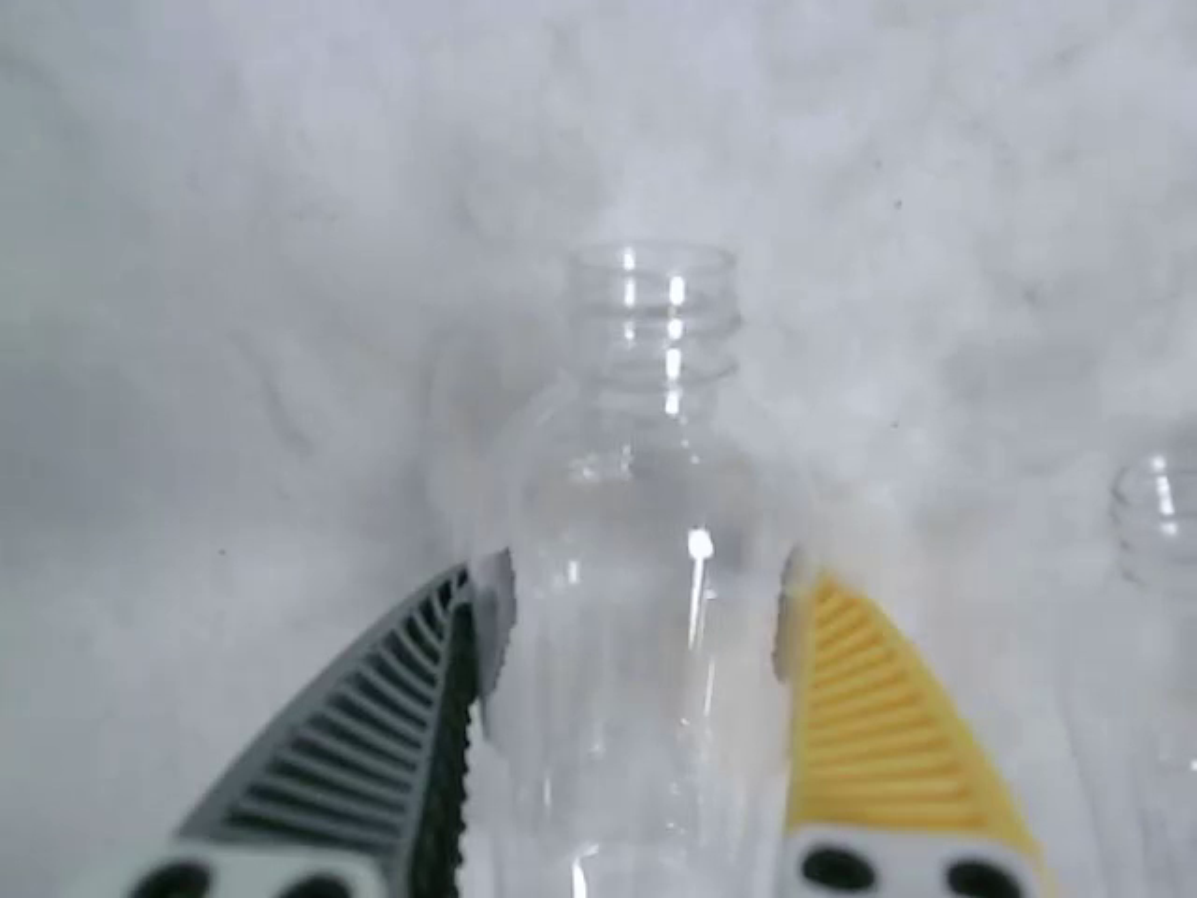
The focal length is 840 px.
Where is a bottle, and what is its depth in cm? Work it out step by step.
Position in the image: (649, 519)
Edges: (513, 570), (782, 570)
Apparent size = 782 − 513 = 269 px
Real size ≈ 4.3 cm
Distance = focal length × real size ÷ apparent size = 840 × 4.3 ÷ 269 = 13.4 cm
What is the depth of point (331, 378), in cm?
12.0
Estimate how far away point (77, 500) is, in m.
0.126
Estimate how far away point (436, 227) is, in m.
0.113
